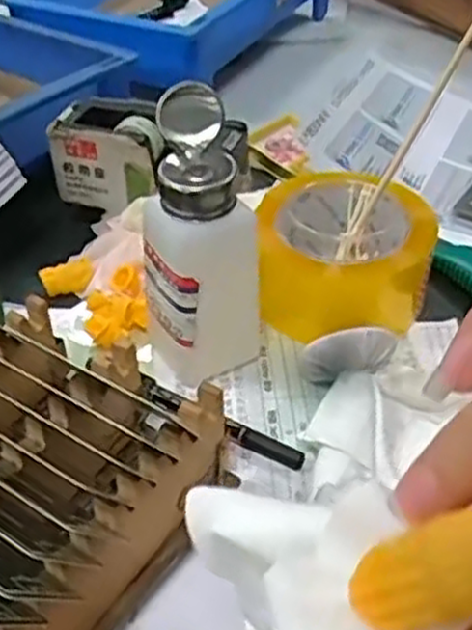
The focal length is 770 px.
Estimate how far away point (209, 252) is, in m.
0.384
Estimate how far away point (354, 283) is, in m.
0.449
